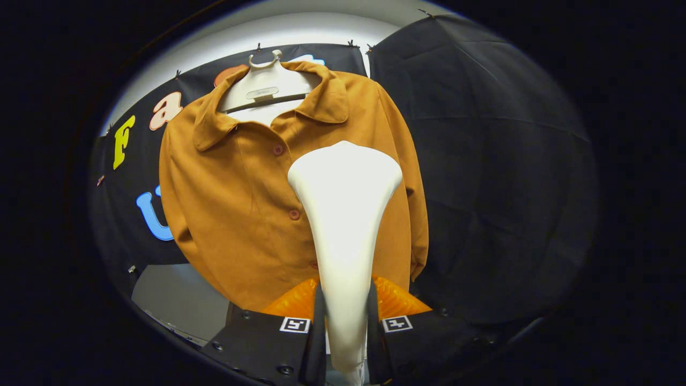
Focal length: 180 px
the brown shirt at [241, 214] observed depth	213 millimeters
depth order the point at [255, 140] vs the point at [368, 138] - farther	the point at [368, 138]
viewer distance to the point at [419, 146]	679 millimeters
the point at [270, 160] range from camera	210 millimeters
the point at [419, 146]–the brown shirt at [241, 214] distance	716 millimeters
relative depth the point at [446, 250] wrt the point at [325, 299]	537 millimeters
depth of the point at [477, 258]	488 millimeters
